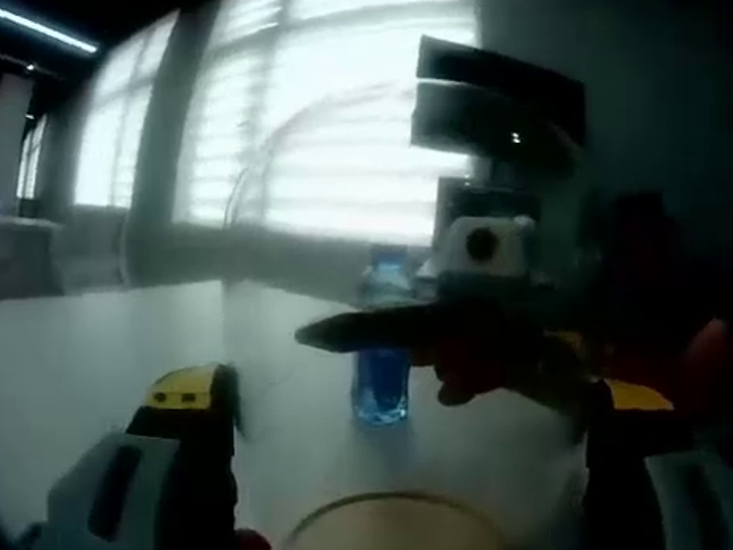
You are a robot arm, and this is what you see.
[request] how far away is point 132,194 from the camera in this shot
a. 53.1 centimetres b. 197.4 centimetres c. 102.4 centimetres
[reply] b
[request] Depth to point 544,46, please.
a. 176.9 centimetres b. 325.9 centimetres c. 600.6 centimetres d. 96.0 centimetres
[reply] d
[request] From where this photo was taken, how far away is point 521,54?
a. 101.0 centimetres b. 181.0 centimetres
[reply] a
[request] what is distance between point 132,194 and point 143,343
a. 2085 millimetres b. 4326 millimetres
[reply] a
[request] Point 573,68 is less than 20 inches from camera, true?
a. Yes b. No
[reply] b
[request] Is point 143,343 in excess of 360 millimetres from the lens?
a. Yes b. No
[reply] a
